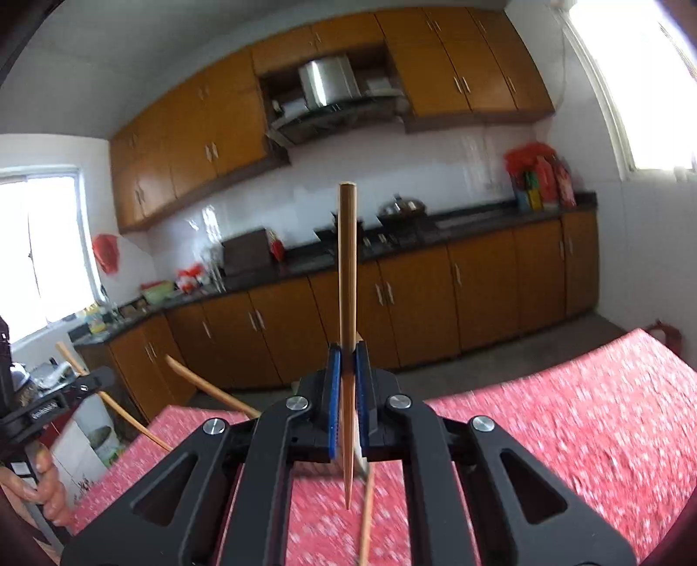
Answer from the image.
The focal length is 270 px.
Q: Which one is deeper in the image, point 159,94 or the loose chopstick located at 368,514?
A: point 159,94
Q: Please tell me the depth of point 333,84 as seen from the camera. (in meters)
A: 1.39
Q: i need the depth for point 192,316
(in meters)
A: 1.59
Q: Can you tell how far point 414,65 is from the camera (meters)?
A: 1.25
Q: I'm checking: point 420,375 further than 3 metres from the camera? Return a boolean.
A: False
